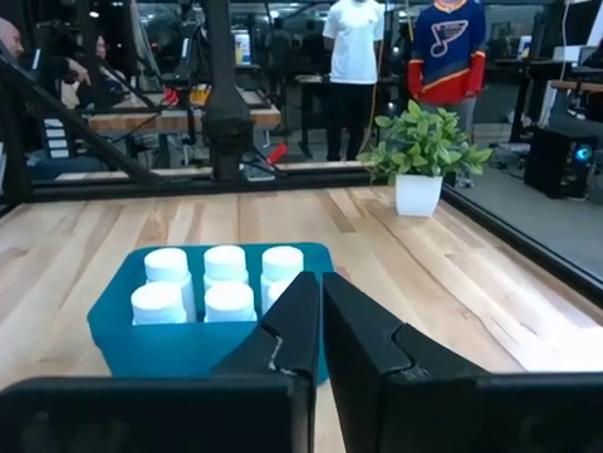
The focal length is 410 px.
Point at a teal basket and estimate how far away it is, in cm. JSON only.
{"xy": [166, 350], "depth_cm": 28.4}
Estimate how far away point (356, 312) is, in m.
0.081
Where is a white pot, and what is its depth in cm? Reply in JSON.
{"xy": [417, 188], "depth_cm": 60.5}
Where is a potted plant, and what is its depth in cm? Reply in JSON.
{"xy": [422, 151], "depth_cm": 58.2}
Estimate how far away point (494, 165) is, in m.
3.736
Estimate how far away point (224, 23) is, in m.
0.658
